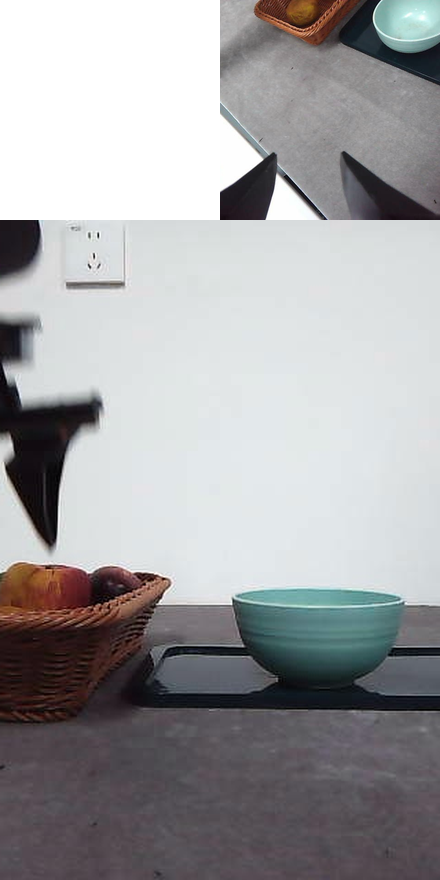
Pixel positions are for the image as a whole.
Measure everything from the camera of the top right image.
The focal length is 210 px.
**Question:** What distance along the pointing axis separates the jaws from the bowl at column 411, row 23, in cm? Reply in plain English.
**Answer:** The approach-axis offset between the TCP and the bowl at column 411, row 23 is 29.2 cm.

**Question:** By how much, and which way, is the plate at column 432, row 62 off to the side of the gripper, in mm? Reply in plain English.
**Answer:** The left/right displacement of the plate at column 432, row 62 relative to the tool tip is 196 mm right.

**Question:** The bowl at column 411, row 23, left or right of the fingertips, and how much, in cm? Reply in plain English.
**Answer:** The horizontal offset in the image from the tool tip to the bowl at column 411, row 23 is 18.4 cm right.

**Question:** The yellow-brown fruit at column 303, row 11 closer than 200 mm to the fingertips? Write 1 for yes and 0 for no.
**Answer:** 0

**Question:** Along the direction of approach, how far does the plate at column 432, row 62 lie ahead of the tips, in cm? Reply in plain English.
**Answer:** Along the gripper's pointing direction, the plate at column 432, row 62 lies ahead of the fingertips by 22.7 cm.

